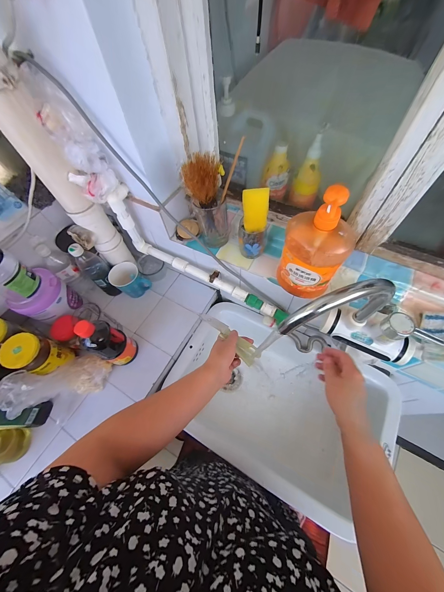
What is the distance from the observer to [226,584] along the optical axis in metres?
0.206

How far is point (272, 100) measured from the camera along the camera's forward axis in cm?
82.6

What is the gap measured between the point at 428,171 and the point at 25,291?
854 mm

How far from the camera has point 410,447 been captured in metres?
1.144

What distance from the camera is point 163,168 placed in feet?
1.706

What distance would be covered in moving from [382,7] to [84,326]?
8.689 feet

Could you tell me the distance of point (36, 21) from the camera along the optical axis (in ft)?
1.126

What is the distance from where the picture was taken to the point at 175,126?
0.491 metres

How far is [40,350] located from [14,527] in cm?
44.9

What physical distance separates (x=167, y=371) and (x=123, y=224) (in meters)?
0.439

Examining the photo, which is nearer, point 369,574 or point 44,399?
point 369,574

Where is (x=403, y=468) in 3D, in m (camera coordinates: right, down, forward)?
(0.872, 0.826, 1.103)

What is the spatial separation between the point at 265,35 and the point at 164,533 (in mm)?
1712

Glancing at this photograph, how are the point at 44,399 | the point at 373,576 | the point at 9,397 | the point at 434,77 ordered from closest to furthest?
the point at 373,576, the point at 434,77, the point at 9,397, the point at 44,399

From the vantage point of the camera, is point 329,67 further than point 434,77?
Yes

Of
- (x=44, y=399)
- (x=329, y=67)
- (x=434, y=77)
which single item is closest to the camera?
(x=434, y=77)

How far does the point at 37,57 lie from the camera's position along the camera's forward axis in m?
0.393

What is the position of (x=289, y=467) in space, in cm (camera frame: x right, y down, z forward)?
(20.5, 52.5, 70.3)

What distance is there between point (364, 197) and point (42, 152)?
25.02 inches

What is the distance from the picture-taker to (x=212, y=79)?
44.0 cm

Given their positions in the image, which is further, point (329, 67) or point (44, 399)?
point (329, 67)

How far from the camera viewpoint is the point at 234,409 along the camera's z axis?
0.805 metres

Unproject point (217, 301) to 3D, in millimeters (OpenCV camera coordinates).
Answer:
(-16, 19, 818)
